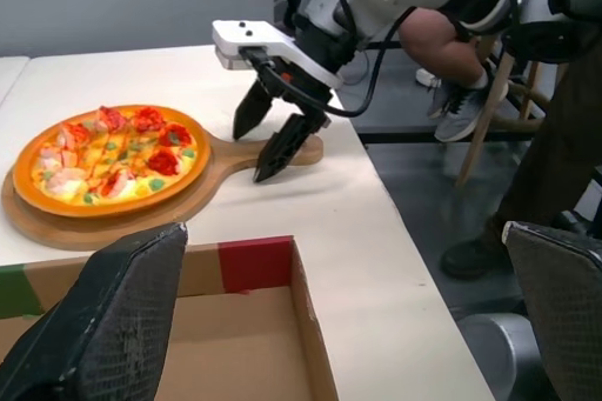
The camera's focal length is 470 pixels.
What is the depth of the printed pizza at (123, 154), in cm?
40.2
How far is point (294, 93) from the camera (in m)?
0.382
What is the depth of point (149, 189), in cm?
38.3
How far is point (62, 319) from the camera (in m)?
0.063
